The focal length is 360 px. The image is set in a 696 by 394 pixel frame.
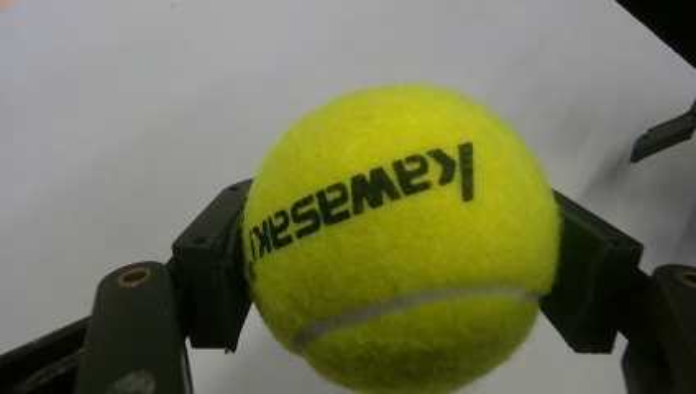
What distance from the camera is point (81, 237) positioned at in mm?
193

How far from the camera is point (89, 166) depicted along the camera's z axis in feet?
0.670

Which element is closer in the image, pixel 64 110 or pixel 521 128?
pixel 64 110

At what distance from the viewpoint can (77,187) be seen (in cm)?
19.9

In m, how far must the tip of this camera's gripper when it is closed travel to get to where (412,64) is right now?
0.208

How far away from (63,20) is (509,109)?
0.326 m

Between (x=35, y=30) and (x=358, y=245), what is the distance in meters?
0.283

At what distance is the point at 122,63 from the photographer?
0.745 ft

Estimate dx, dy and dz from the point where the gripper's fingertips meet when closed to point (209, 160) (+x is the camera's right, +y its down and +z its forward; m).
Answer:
(-0.096, -0.025, 0.110)

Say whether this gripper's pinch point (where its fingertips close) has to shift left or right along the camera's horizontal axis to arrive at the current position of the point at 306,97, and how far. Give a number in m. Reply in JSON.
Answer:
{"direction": "left", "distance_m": 0.040}

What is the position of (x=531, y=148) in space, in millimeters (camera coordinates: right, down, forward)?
(149, -40, 288)

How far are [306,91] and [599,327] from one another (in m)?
0.224

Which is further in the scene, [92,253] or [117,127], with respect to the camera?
[117,127]

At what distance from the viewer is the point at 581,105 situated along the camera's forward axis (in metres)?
0.318

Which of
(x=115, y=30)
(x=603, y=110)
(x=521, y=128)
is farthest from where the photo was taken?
(x=603, y=110)

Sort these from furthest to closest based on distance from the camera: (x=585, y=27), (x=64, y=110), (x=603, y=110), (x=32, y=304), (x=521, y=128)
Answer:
(x=585, y=27)
(x=603, y=110)
(x=521, y=128)
(x=64, y=110)
(x=32, y=304)

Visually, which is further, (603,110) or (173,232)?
(603,110)

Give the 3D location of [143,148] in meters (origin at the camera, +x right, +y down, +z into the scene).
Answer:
(-0.124, -0.030, 0.215)

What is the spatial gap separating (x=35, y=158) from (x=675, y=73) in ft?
1.798

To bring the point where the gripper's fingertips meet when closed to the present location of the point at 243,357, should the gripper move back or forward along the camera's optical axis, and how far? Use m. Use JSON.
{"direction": "forward", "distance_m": 0.082}

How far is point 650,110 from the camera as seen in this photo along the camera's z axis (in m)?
0.338

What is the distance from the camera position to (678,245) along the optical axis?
0.295 metres

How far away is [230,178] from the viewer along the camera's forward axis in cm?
22.2

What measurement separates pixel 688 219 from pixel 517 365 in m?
0.220

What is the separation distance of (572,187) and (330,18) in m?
0.235

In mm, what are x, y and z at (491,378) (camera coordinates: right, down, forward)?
(90, 114, 222)

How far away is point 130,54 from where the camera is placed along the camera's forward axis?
23.0cm
